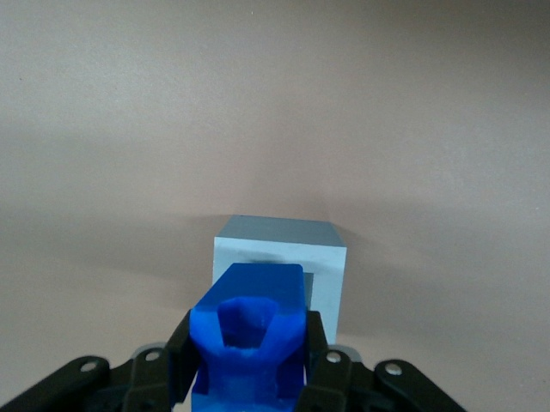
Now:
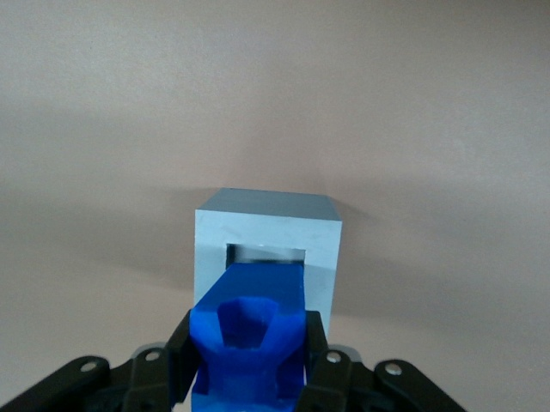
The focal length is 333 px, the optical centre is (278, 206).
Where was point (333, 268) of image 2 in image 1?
[338, 290]
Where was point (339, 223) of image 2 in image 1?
[344, 249]
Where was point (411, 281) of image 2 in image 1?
[408, 302]
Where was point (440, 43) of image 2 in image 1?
[429, 87]
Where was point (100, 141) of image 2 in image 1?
[120, 171]
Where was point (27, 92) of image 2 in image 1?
[54, 127]
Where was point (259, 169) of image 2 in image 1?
[267, 198]
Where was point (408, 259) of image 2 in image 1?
[405, 281]
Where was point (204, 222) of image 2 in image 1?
[221, 248]
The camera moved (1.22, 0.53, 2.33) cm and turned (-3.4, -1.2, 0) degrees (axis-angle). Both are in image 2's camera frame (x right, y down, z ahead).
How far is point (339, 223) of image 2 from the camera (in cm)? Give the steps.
Match in image 1: (344, 249)
Lens distortion: small
Corrected for the turn = (344, 249) rotated by (3.4, 1.2, 0) degrees = (351, 229)
Parallax in x = 351 - 339 = 12 px
Pixels from centre = 351 - 278 = 73 px
Depth = (focal length * move right - pixels from centre * move ahead) / parallax = (333 * 1.22 - 73 * 2.33) / 12 = (406.26 - 170.09) / 12 = 236.17 / 12 = 19.7 cm
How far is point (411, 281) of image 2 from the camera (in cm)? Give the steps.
Match in image 1: (408, 302)
Lens distortion: small
Corrected for the turn = (408, 302) rotated by (3.4, 1.2, 0) degrees = (414, 282)
Parallax in x = 414 - 411 = 3 px, too small to triangulate
Estimated depth ≈ 29.4 cm
